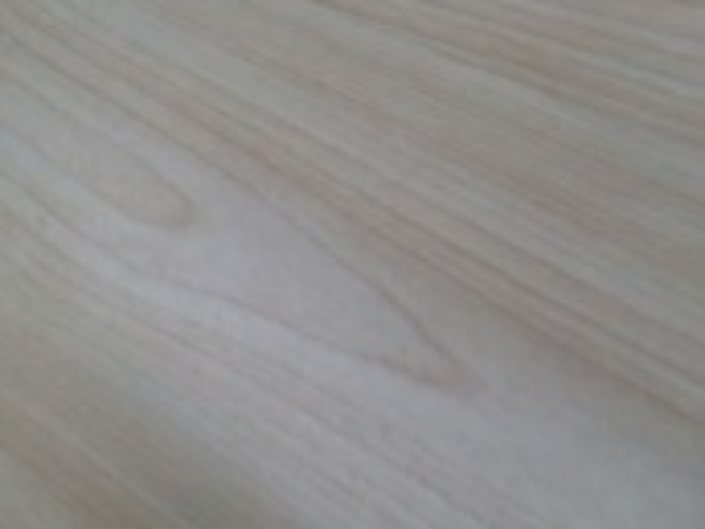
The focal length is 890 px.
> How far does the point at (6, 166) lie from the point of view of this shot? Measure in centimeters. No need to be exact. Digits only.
15
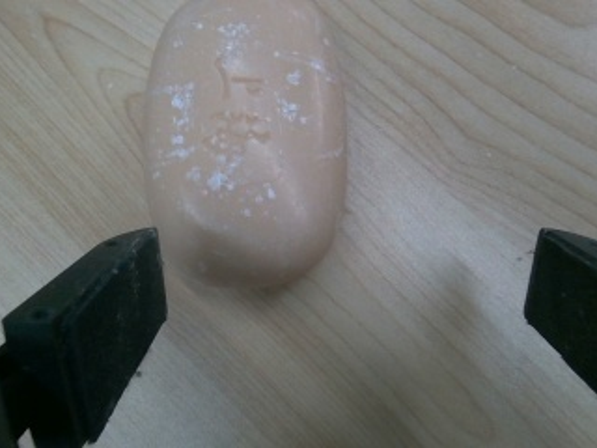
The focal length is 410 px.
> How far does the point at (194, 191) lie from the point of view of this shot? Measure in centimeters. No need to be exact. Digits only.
10
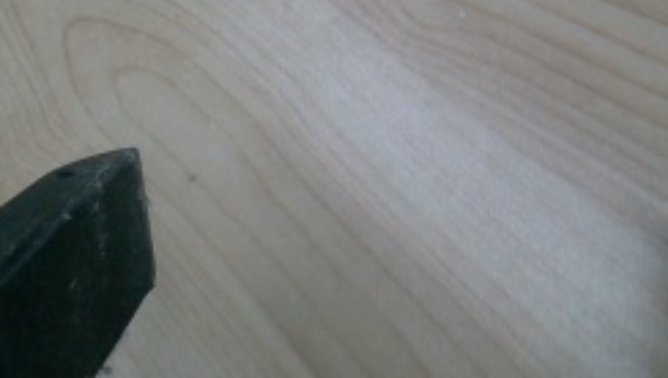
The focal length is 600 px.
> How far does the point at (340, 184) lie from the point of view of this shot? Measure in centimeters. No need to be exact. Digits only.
12
